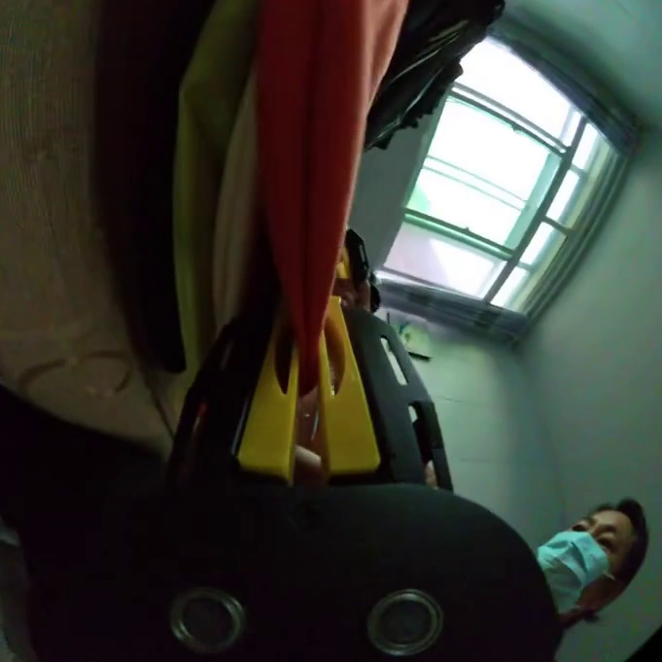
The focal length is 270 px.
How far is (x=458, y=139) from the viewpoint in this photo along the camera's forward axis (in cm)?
258.2

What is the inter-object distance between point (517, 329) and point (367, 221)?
114.39 inches

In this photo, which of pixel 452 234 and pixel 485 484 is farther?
pixel 452 234

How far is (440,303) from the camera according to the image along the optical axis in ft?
12.515

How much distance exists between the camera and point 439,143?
2.629m

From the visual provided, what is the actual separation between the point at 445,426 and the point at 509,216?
2.836 m

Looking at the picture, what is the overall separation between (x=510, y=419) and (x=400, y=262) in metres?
2.513

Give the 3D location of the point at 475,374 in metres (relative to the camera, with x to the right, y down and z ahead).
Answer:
(1.903, 0.599, 3.334)

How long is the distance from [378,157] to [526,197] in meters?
2.180

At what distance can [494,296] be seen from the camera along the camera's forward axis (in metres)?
3.719

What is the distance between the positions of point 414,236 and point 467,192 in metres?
0.917

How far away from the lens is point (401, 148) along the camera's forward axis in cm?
243.6

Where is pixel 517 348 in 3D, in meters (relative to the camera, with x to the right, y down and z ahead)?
(2.987, 0.339, 3.845)

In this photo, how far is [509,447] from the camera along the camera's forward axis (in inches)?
102.84

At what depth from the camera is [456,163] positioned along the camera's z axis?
278.7 cm

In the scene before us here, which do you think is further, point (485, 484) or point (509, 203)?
point (509, 203)

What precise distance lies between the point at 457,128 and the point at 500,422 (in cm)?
347.5

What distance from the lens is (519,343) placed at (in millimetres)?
3818

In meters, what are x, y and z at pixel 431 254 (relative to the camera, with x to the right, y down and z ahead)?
(1.391, -1.025, 3.539)

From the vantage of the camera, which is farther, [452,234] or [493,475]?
[452,234]

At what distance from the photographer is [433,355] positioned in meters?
3.412
